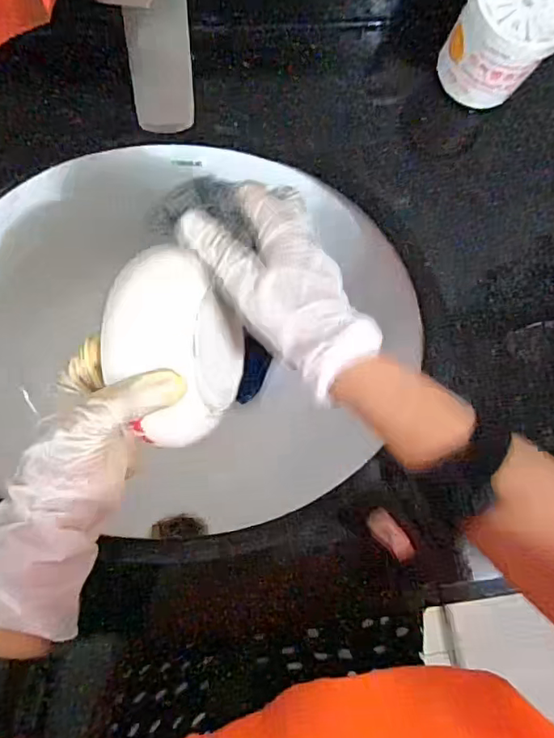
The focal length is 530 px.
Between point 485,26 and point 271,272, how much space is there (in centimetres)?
26.6

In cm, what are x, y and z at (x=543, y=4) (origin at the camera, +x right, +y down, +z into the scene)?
(19.3, -26.4, 39.1)

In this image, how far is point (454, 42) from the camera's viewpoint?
1.403ft

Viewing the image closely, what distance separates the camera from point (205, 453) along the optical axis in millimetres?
499

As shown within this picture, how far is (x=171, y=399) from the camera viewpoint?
0.289 metres

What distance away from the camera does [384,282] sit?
471 mm

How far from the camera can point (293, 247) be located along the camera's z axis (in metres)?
0.322

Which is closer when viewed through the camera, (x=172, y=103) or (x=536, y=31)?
(x=172, y=103)

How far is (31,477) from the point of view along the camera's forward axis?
0.286 m

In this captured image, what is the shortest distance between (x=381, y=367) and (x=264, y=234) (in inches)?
4.21

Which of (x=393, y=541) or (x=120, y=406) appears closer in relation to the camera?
(x=120, y=406)

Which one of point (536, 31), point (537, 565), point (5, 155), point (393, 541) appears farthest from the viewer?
point (5, 155)

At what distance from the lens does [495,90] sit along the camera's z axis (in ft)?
1.429

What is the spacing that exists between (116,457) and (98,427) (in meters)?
0.039

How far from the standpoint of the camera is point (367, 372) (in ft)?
0.985

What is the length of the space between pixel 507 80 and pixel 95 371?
38.8 centimetres

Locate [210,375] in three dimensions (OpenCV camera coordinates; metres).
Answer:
(-0.043, 0.004, 0.338)

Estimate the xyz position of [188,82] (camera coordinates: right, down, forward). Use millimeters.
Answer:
(-51, -164, 302)

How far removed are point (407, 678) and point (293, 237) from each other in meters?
0.266

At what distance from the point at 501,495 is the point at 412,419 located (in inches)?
2.30

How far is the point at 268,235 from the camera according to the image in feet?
1.059

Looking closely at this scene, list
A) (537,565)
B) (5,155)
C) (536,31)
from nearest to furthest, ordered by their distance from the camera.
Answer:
1. (537,565)
2. (536,31)
3. (5,155)
